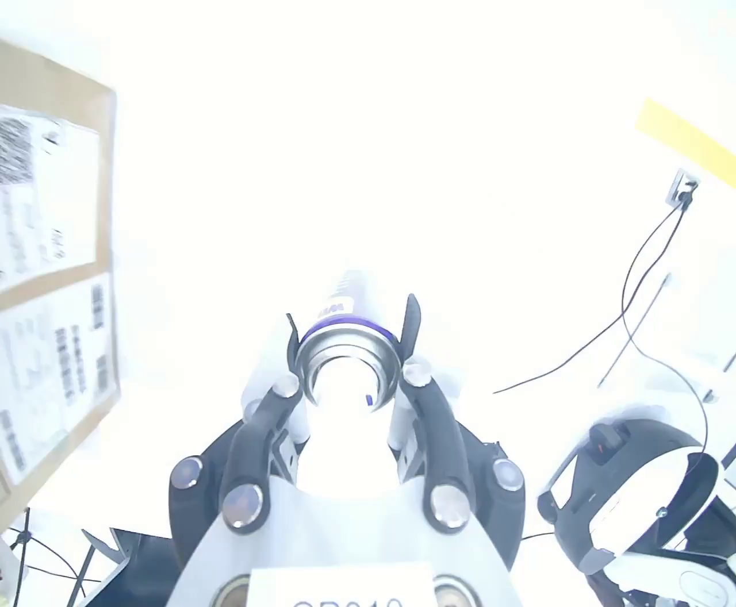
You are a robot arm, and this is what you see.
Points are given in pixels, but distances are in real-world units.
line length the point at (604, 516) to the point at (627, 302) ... 799 mm.
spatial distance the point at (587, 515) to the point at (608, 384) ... 503 mm.
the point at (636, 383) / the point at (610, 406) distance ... 137 mm.
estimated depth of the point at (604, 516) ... 956 mm.
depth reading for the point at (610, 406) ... 1001 mm.
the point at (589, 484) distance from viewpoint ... 999 mm.
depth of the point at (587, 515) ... 976 mm.
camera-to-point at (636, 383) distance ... 993 mm.
